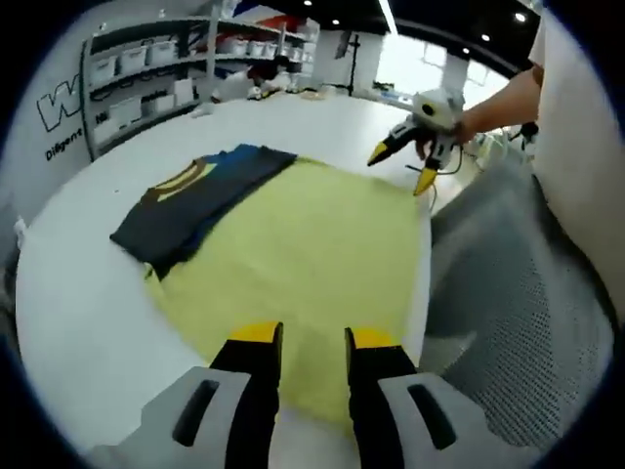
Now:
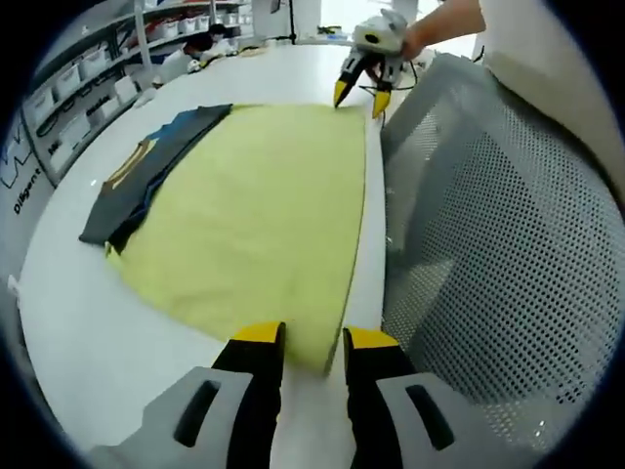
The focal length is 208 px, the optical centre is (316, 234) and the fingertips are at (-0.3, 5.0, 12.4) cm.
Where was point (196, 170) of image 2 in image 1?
[255, 219]
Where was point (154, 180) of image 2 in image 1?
[211, 216]
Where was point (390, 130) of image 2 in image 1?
[437, 219]
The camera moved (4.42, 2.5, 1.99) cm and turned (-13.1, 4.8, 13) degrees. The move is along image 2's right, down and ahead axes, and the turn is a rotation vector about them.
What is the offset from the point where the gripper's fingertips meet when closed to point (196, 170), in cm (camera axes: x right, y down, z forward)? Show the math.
Same point in image 1: (255, 219)
Lens distortion: too large to triangulate
Estimated depth ≈ 22.1 cm
Right of the camera ≈ -15.0 cm
Down from the camera ≈ -8.0 cm
Offset = (right, down, depth) - fingertips = (-15.0, -8.0, 22.1) - (-0.3, 5.0, 12.4) = (-14.7, -13.0, 9.7) cm
Is that point where the fingertips would close? no
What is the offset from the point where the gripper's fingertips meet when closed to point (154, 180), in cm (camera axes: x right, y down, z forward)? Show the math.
Same point in image 1: (211, 216)
Lens distortion: too large to triangulate
Estimated depth ≈ 20.6 cm
Right of the camera ≈ -21.4 cm
Down from the camera ≈ -7.1 cm
Offset = (right, down, depth) - fingertips = (-21.4, -7.1, 20.6) - (-0.3, 5.0, 12.4) = (-21.1, -12.1, 8.2) cm
Is that point where the fingertips would close? no
